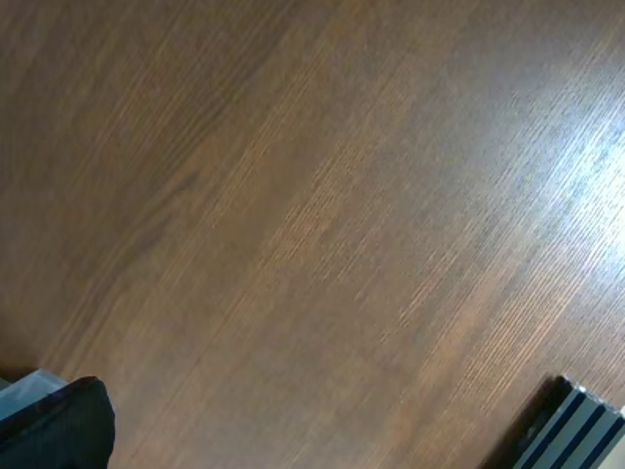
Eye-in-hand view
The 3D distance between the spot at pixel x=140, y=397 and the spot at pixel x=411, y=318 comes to 0.220 m.
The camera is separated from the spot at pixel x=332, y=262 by 0.385 m.
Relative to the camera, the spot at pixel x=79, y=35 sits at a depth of 0.358 m.
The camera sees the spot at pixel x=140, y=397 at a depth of 0.413 m.
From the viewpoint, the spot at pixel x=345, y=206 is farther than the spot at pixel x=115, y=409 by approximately 0.282 m.
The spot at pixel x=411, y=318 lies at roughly 0.392 m from the camera.
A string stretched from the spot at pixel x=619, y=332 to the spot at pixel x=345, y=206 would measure 0.241 m.
